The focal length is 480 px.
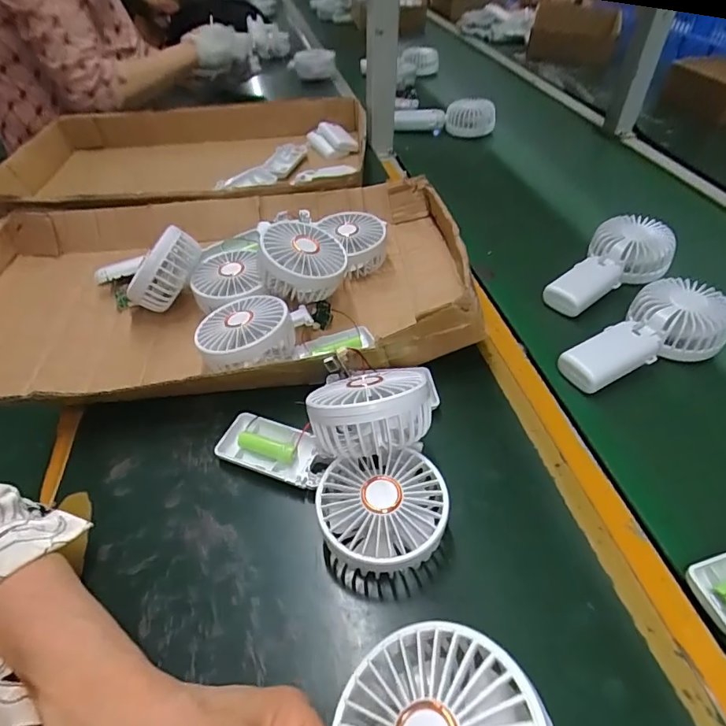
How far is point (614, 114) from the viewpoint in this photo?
0.869 metres

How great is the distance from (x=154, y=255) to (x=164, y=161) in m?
0.480

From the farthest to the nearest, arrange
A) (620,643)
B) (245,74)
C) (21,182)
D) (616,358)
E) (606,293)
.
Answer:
(245,74) → (21,182) → (606,293) → (616,358) → (620,643)

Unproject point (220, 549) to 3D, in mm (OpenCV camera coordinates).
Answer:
(-101, 132, 341)

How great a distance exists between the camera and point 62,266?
0.600 metres

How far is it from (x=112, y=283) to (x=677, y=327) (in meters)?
0.595

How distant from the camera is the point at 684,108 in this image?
36.29 inches

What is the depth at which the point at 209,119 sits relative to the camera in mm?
783

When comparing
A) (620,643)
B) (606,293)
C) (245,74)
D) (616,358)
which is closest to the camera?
(620,643)

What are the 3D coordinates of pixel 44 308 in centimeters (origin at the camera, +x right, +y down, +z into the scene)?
(-36.7, -6.3, 55.2)

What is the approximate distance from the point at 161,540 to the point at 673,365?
18.43 inches

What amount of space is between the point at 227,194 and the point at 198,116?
0.261m

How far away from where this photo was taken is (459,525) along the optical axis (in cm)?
34.7

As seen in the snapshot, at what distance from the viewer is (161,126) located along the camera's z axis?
0.805m

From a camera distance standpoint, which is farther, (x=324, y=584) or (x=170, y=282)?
(x=170, y=282)

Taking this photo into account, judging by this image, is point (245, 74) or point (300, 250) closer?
point (300, 250)

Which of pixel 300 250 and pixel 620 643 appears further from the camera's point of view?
pixel 300 250

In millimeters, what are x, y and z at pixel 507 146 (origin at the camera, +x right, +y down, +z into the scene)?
(327, -491, 1085)

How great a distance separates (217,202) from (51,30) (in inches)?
19.03

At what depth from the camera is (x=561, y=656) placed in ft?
0.943

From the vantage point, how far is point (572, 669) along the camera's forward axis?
0.283 metres

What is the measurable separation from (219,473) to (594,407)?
33.2cm

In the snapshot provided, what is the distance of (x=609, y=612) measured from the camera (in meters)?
0.302
